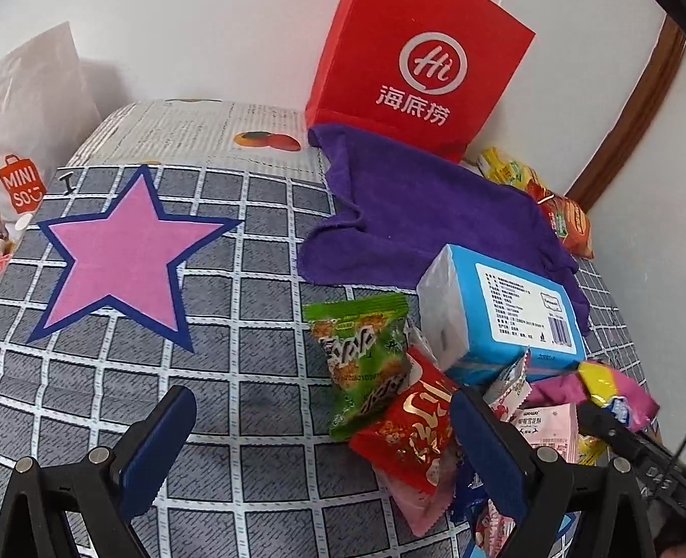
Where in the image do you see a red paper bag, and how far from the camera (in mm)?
[418,61], 288 mm

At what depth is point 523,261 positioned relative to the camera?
0.36 meters

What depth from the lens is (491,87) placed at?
1.030ft

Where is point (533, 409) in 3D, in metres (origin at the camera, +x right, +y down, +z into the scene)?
(0.143, 0.093, 0.183)

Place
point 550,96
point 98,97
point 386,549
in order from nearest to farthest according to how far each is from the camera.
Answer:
point 386,549, point 98,97, point 550,96

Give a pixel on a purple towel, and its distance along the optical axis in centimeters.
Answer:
(425, 218), 33.5 centimeters

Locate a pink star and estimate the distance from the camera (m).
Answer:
(127, 258), 0.191 m

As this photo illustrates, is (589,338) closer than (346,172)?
No

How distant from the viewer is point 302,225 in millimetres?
265

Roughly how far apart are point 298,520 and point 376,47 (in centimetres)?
41.8

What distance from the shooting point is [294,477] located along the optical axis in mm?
146

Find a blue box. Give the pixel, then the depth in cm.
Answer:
(506,319), 19.6 cm

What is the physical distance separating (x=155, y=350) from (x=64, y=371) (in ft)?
0.22

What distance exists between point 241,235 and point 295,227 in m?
0.05

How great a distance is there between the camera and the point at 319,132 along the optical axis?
32.6 centimetres

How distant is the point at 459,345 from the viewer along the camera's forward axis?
7.27 inches

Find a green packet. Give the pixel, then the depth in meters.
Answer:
(362, 354), 0.157 meters

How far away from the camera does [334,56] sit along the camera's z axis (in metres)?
0.28

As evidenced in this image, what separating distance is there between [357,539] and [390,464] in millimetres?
52

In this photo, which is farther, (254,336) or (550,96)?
(550,96)

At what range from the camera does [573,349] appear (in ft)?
0.69

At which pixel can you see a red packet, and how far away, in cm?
[413,432], 14.1 cm

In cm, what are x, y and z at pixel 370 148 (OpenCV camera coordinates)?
(3.6, -16.1, 36.0)
